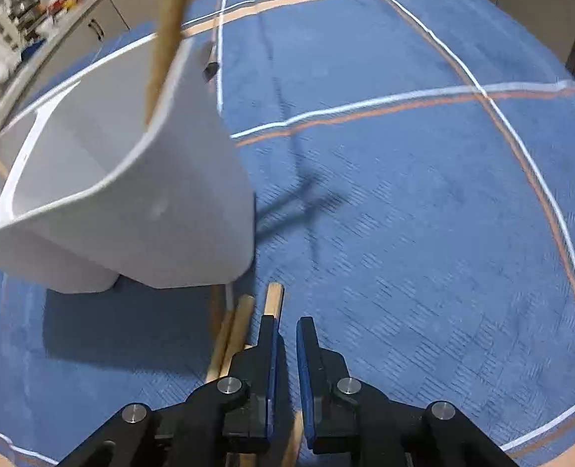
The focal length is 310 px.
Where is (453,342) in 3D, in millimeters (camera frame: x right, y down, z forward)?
(73, 47, 114)

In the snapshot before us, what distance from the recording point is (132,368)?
140mm

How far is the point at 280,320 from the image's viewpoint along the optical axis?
13.6cm

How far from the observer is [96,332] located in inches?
6.02

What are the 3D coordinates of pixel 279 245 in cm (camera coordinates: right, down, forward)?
(-0.4, 0.6, 15.1)

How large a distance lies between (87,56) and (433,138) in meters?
0.529

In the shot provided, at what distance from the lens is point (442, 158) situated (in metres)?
0.153

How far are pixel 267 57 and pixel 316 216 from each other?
0.158m

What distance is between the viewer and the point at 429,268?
0.428 ft

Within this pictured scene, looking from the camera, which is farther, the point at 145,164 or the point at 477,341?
the point at 477,341

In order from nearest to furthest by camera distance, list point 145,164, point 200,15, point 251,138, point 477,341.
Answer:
1. point 145,164
2. point 477,341
3. point 251,138
4. point 200,15

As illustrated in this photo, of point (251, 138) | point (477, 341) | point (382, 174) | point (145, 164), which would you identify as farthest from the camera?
point (251, 138)

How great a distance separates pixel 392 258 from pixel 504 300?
6.0 cm

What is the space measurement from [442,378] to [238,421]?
0.297ft

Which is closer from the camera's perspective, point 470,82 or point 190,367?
point 190,367

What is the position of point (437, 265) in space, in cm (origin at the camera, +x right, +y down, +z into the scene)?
(7.0, 1.4, 13.0)

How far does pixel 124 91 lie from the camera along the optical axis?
4.31 inches

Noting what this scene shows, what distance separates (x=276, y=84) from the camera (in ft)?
0.675

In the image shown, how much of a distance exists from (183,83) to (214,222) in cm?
4.8

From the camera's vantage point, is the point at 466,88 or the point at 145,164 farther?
the point at 466,88

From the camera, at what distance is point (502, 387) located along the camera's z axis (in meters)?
0.099

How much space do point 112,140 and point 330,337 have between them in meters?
0.138

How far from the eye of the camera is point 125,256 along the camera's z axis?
103 millimetres
